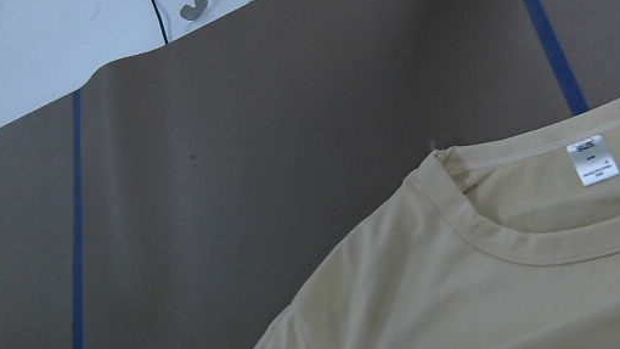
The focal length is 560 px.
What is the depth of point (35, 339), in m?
0.441
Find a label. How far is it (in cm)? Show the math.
Position in the image: (596, 167)
Edge pixels: (584, 140), (602, 181)
Size in the image = sqrt((602 - 584)^2 + (181 - 140)^2) = 45 px
Real size ≈ 2.6 cm
Distance = focal length * real size / size in the image = 560 * 2.6 / 45 = 32.4 cm
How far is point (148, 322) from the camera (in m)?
0.405
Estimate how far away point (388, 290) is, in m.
0.346
